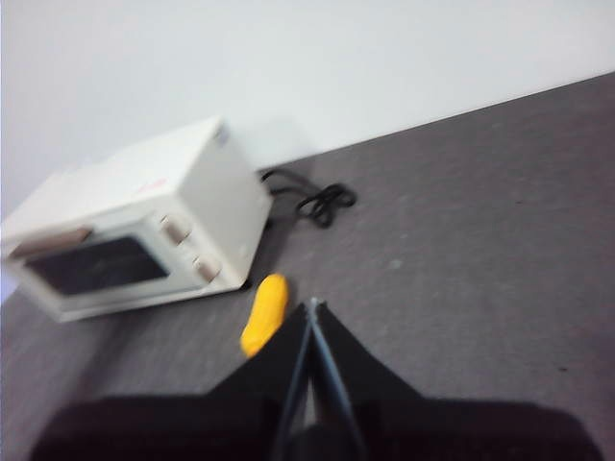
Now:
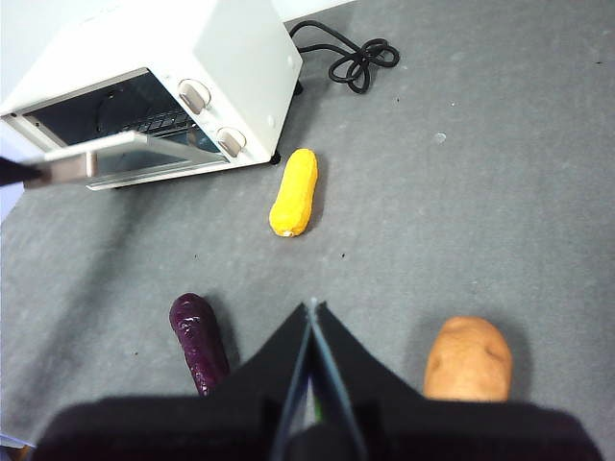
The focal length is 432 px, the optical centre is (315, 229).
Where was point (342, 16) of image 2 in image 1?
[305, 166]
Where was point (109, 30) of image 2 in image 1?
[99, 173]
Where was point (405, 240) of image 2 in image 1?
hidden
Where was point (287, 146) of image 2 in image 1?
[259, 273]
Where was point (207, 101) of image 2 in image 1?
[187, 233]
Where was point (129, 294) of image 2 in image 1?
hidden
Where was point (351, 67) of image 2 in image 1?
[315, 206]
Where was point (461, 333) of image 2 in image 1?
hidden
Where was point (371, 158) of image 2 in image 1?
[336, 283]
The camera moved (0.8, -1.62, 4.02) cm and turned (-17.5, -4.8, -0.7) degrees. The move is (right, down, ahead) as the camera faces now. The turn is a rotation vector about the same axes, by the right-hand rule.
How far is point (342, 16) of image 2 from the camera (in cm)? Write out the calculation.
Same point in image 1: (305, 166)
Lens distortion: small
With the camera's turn undone = (305, 166) rotated by (17.5, 4.8, 0.7) degrees = (344, 20)
Disparity in y = 20 - 16 = 4 px, too small to triangulate
Depth ≈ 74.6 cm
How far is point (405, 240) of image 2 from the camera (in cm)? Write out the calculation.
Same point in image 1: hidden, so can't triangulate
Depth ≈ 44.9 cm
